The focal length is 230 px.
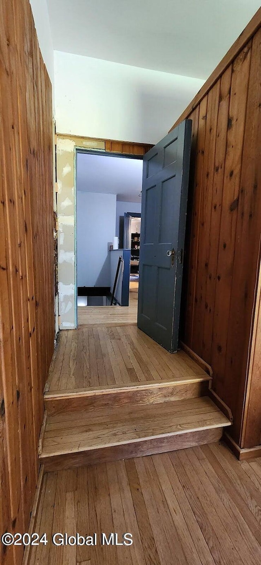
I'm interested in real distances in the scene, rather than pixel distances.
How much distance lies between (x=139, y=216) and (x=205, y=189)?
5445 mm

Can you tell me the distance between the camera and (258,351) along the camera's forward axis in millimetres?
1302

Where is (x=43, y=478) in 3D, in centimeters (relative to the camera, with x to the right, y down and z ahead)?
(-46, 104, 123)

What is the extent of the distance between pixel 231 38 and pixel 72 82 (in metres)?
1.43

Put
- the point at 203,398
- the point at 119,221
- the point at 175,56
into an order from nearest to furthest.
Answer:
the point at 203,398 < the point at 175,56 < the point at 119,221

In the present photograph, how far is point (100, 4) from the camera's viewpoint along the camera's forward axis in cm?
168

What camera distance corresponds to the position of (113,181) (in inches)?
192

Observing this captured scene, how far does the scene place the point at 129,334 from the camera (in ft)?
8.19

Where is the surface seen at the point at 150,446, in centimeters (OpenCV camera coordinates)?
(12, 98, 139)

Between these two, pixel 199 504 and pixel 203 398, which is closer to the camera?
pixel 199 504

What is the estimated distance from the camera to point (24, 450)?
93 centimetres

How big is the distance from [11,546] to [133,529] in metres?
0.55

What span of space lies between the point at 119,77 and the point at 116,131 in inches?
19.2

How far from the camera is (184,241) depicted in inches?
74.8

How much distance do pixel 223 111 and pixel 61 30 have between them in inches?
61.9

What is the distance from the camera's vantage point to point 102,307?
11.9 feet

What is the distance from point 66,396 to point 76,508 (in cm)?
54

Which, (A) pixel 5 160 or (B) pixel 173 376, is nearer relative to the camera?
(A) pixel 5 160

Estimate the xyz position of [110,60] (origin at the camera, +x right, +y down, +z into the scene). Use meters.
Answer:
(-0.19, -2.14, 2.22)

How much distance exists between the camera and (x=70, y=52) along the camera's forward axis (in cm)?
214

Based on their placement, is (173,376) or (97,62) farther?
(97,62)

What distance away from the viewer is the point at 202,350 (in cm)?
183

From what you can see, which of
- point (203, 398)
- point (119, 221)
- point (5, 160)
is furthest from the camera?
point (119, 221)
